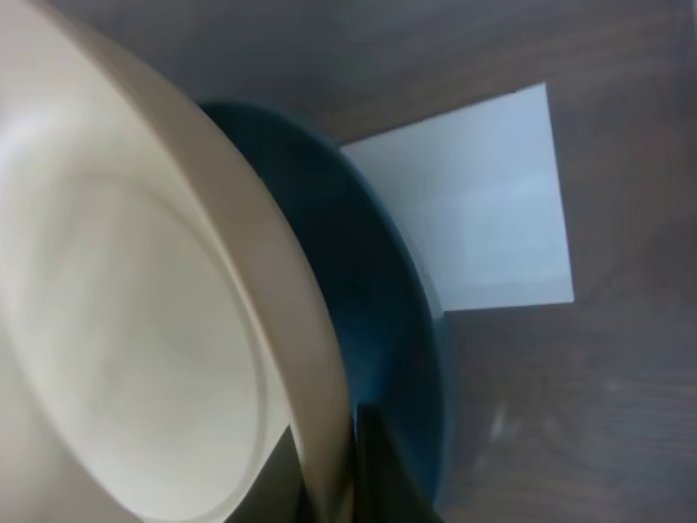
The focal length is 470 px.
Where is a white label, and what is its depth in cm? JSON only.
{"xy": [475, 204], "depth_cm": 17.0}
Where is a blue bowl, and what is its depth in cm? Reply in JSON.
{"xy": [391, 291], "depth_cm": 17.6}
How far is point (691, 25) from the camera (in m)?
0.135
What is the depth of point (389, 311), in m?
0.176
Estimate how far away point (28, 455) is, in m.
0.151
